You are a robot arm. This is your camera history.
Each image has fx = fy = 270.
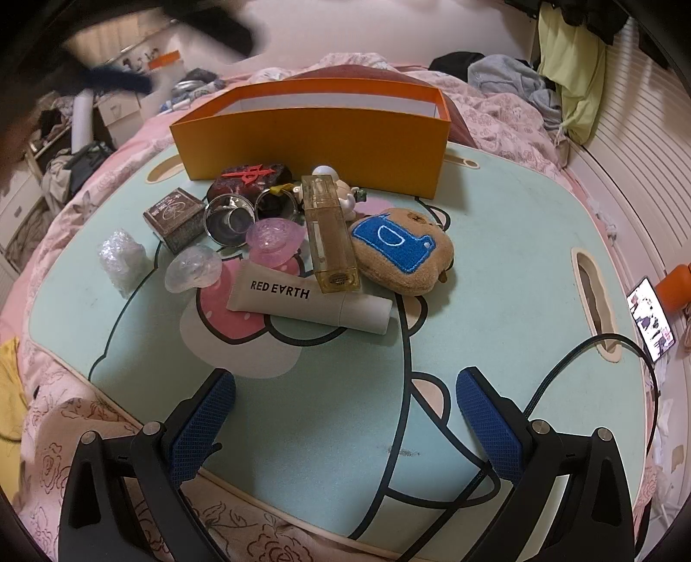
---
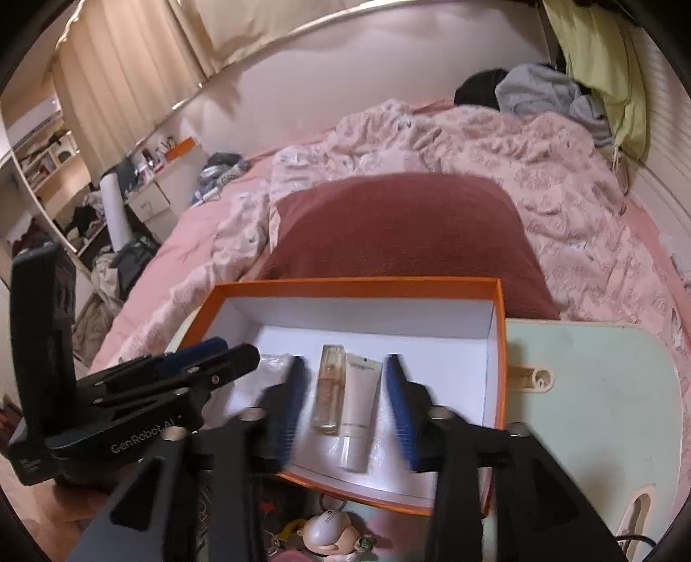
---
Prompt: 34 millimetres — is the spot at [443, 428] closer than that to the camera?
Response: Nope

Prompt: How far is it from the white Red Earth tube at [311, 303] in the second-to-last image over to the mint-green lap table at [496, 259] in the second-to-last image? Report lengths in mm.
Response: 124 millimetres

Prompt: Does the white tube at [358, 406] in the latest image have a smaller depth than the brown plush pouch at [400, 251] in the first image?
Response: Nope

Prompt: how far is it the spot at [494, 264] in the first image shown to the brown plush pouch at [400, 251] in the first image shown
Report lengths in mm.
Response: 80 millimetres

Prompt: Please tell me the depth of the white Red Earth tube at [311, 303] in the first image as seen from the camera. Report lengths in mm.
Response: 120 millimetres

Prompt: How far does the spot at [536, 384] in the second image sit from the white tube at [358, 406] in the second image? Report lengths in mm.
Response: 130 millimetres

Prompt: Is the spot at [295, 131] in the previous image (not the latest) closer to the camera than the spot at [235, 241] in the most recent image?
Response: Yep

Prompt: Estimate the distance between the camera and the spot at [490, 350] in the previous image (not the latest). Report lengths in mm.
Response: 120 millimetres

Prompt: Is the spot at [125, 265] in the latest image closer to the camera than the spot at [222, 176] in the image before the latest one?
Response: Nope

